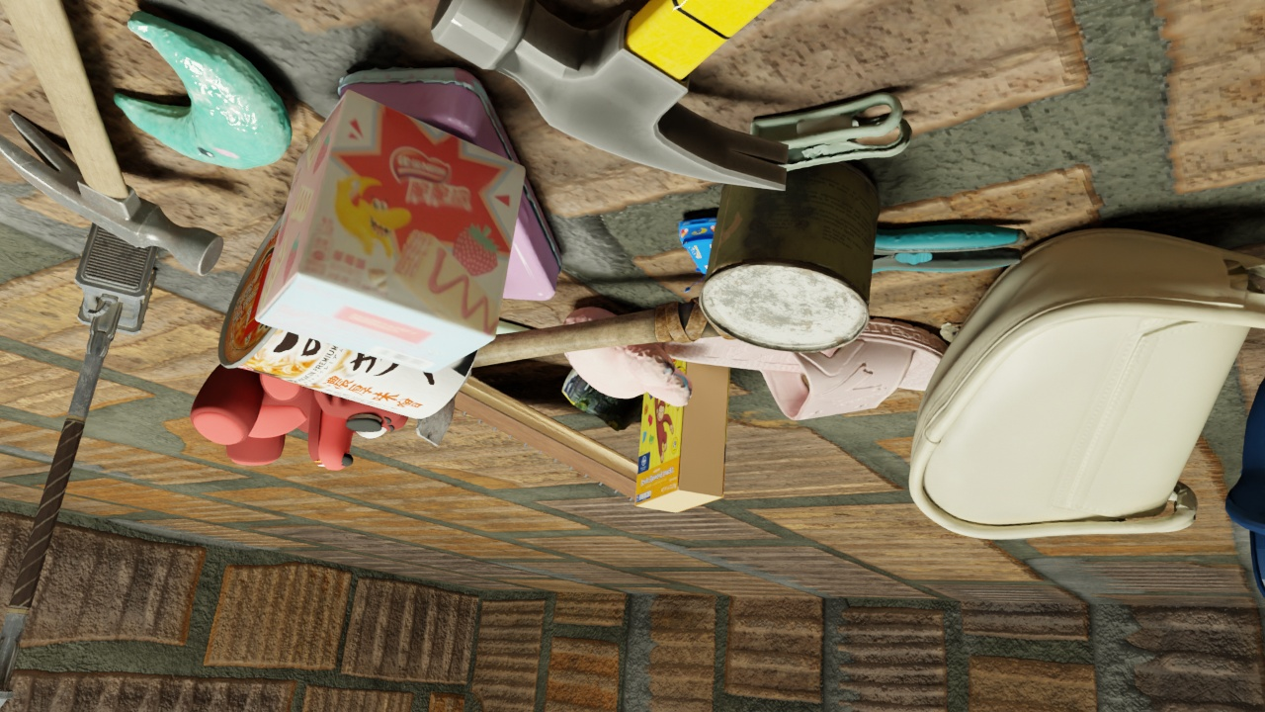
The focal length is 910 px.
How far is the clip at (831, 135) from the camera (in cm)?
44.2
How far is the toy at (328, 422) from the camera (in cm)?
83.3
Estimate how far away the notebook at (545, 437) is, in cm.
87.6
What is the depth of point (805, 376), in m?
0.668
